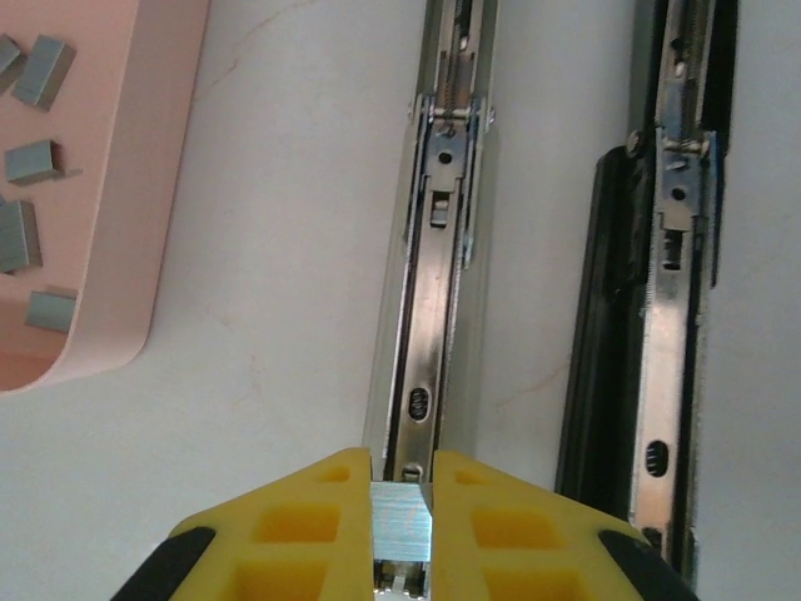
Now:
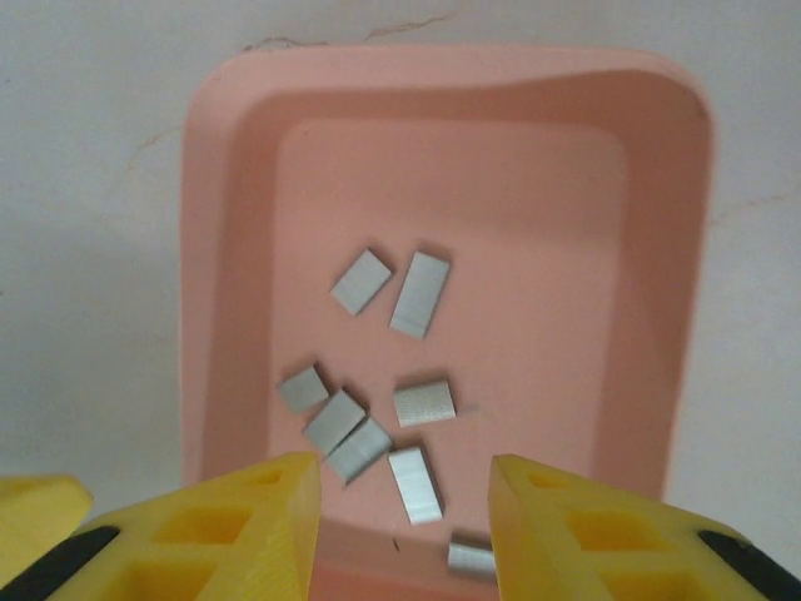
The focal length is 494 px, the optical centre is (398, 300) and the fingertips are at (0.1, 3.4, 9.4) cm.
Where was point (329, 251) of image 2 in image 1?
out of view
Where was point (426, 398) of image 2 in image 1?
[31, 156]
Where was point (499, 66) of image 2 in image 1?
out of view
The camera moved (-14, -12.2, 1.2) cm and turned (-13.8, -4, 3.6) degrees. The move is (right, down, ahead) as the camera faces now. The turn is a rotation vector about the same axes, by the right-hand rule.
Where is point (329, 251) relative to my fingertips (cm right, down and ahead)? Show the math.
In image 1: out of view, so can't triangulate
Depth by eye ≈ 16.9 cm
Right of the camera = (x − centre x) × depth ÷ focal length = (329 − 398) × 16.9 ÷ 494 = -2.4 cm
Down from the camera = (y − centre y) × depth ÷ focal length = (251 − 300) × 16.9 ÷ 494 = -1.7 cm
Offset = (right, down, depth) − fingertips = (-2.4, -1.7, 16.9) − (0.1, 3.4, 9.4) = (-2.5, -5.1, 7.5) cm
Would closing now pinch that exact spot? no
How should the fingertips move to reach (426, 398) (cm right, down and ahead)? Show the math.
In image 1: (31, 156)
Lens distortion: small
Corrected for the turn = (31, 156) rotated by (13.8, 4, -3.6) degrees = (37, 51)
Shift in x = 37 − 426 = -389 px
Pixels from centre = 37 − 398 = -361 px
Depth = (focal length × move right − pixels from centre × move ahead) ÷ shift = (494 × (-14) − (-361) × 1.2) ÷ (-389) = (-6916 − (-433.2)) ÷ (-389) = -6482.8 ÷ (-389) = 16.7 cm
Right of the camera = (x − centre x) × depth ÷ focal length = (426 − 398) × 16.7 ÷ 494 = 0.9 cm
Down from the camera = (y − centre y) × depth ÷ focal length = (398 − 300) × 16.7 ÷ 494 = 3.3 cm
Offset = (right, down, depth) − fingertips = (0.9, 3.3, 16.7) − (0.1, 3.4, 9.4) = (0.8, -0.1, 7.3) cm
Would closing now pinch that exact spot? no
